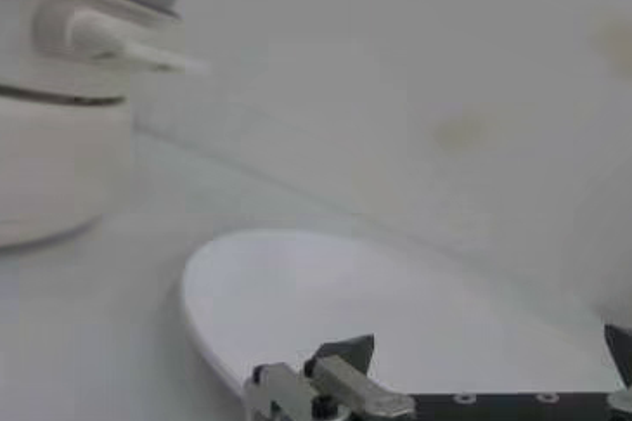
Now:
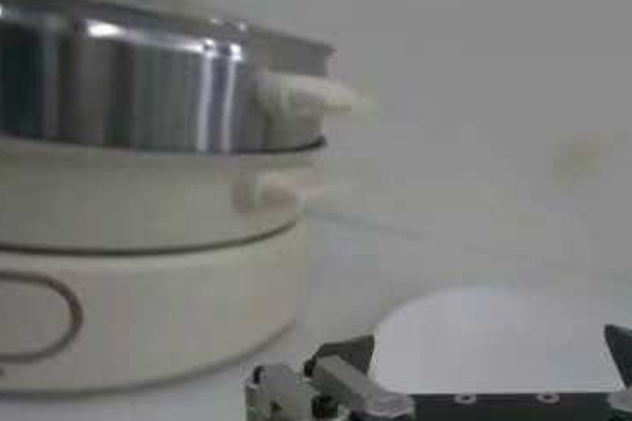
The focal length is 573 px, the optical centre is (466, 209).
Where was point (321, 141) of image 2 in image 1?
[170, 9]
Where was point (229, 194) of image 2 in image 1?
[28, 20]
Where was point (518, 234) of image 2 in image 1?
[379, 199]
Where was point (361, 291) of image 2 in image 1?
[188, 216]
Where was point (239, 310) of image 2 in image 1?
[13, 185]
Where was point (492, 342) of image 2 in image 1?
[334, 293]
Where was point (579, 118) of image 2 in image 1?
[466, 91]
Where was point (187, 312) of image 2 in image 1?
out of view
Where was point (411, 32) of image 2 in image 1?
out of view
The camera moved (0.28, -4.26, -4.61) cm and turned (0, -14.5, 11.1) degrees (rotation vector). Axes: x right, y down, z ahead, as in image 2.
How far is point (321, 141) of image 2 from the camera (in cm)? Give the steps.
Match in image 1: (170, 9)
Lens distortion: small
With the camera's turn undone = (170, 9) rotated by (0, 14.5, -11.1) degrees = (306, 70)
Disparity in y = 70 - 141 = -71 px
Pixels from centre = 70 - 209 = -139 px
Depth = (focal length * move down - pixels from centre * move ahead) / disparity = (573 * (-4.26) - (-139) * (-4.61)) / (-71) = (-2440.98 - 640.79) / (-71) = -3081.77 / (-71) = 43.4 cm
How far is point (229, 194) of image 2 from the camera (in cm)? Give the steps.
Match in image 1: (28, 20)
Lens distortion: too large to triangulate
Depth by eye ~ 33.9 cm
